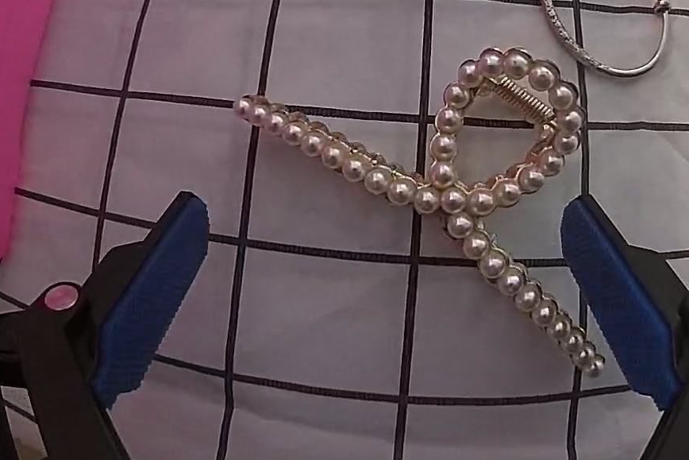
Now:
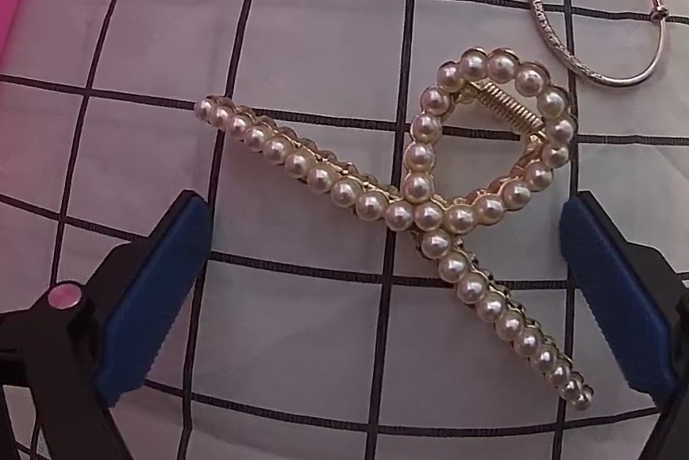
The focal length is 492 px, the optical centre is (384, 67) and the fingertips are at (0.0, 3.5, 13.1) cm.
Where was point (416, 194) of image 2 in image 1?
[442, 180]
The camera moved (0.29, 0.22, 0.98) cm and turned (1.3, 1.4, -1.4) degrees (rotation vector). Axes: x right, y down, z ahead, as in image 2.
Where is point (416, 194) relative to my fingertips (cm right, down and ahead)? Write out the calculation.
In image 1: (442, 180)
Lens distortion: too large to triangulate
Depth by eye ≈ 9.0 cm
Right of the camera = (x - centre x) * depth / focal length = (416 - 384) * 9.0 / 492 = 0.6 cm
Down from the camera = (y - centre y) * depth / focal length = (194 - 67) * 9.0 / 492 = 2.3 cm
Offset = (right, down, depth) - fingertips = (0.6, 2.3, 9.0) - (0.0, 3.5, 13.1) = (0.6, -1.2, -4.1) cm
Between the fingers? no
